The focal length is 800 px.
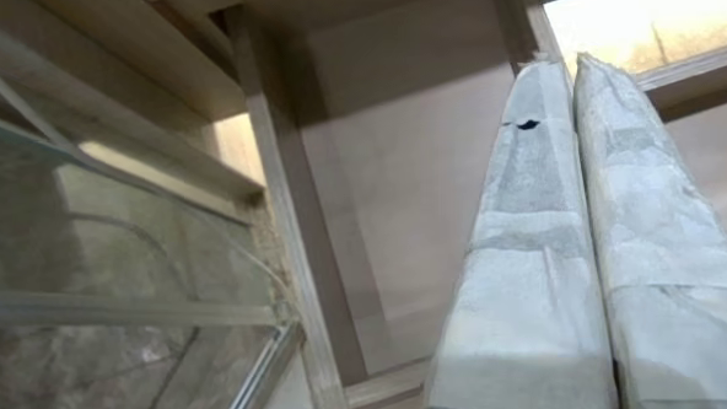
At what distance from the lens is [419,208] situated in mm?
800

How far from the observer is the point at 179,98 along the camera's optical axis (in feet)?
2.78

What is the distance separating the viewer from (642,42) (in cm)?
79.6

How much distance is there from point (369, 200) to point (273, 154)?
136 millimetres

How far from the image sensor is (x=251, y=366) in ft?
3.43

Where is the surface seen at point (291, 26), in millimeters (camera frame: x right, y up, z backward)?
(-71, 180, -809)

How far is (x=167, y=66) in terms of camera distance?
2.511ft

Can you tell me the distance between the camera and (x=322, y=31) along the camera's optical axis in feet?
2.75

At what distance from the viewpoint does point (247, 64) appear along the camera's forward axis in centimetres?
72.8

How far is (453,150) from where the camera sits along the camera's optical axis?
2.626 feet

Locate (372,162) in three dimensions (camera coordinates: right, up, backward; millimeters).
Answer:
(11, 43, -815)

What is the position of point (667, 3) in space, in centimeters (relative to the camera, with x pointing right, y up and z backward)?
(32.3, 21.4, -79.5)

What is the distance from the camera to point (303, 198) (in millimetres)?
758
